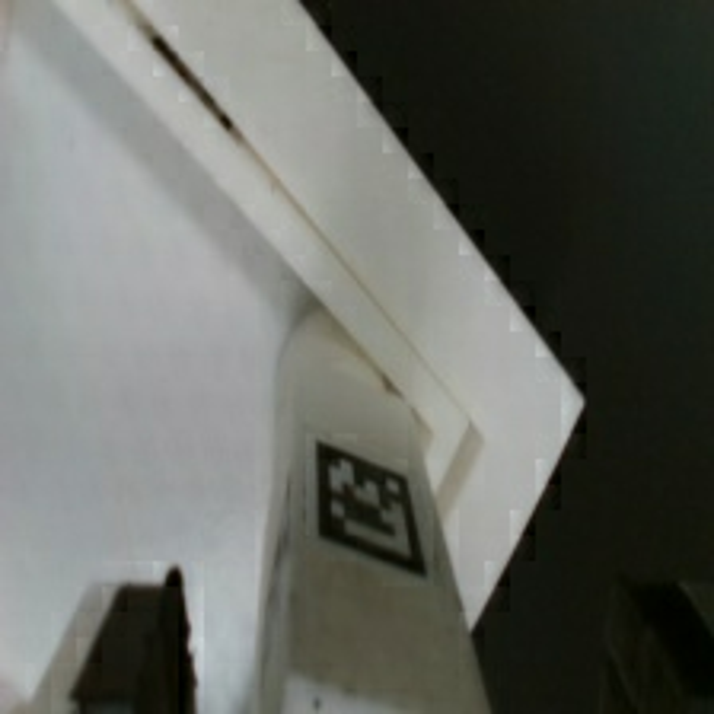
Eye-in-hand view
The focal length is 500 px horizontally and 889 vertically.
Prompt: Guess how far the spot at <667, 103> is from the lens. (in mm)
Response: 151

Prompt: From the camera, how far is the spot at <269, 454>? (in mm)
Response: 155

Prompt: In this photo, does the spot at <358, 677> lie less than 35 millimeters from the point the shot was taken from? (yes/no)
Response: No.

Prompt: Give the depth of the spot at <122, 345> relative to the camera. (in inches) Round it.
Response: 6

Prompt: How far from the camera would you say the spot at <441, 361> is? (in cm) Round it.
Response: 13

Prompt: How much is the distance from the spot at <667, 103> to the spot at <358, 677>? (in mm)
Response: 141

